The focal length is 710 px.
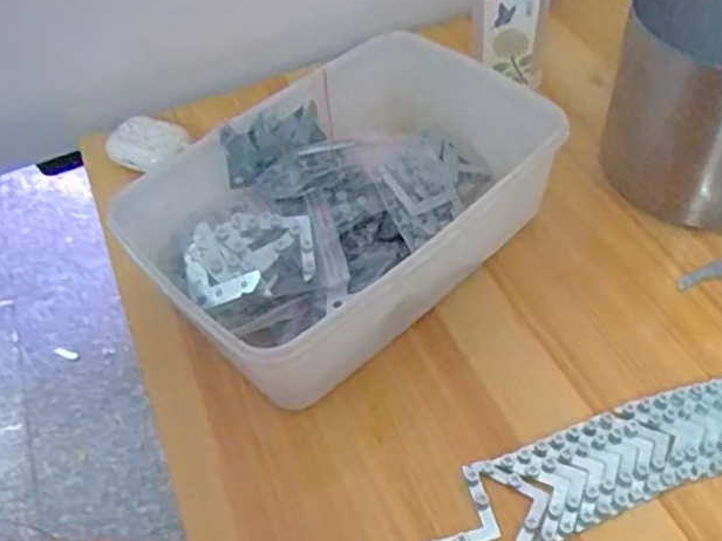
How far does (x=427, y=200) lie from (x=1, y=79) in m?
0.33

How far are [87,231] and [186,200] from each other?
138.0cm

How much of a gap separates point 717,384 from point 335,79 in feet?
1.09

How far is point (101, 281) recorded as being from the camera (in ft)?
5.07

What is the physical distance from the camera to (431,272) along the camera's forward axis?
0.42 m

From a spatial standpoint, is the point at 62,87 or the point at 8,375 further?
the point at 8,375

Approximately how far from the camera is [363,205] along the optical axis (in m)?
0.45

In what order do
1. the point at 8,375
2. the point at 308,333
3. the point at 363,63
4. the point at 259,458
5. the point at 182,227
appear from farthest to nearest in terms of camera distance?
1. the point at 8,375
2. the point at 363,63
3. the point at 182,227
4. the point at 259,458
5. the point at 308,333

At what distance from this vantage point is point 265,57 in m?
0.64

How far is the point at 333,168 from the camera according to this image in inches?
18.32

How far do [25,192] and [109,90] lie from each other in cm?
129.9

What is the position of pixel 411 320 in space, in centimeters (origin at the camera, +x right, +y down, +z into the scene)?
(3.2, 3.1, 45.0)

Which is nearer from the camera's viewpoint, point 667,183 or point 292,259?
point 292,259

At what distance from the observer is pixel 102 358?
1.40 meters

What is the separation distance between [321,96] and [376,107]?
0.176 feet

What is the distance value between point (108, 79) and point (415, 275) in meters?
0.32

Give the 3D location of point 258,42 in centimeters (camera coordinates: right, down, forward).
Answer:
(-8.6, -19.2, 60.8)

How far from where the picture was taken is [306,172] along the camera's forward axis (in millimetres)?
462

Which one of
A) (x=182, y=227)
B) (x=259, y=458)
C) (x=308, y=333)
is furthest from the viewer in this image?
(x=182, y=227)

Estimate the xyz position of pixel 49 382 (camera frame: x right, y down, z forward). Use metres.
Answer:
(-0.601, 0.217, 1.403)

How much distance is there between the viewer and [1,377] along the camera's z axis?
143.3 cm

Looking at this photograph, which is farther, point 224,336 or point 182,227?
point 182,227

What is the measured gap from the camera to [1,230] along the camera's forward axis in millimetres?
1723
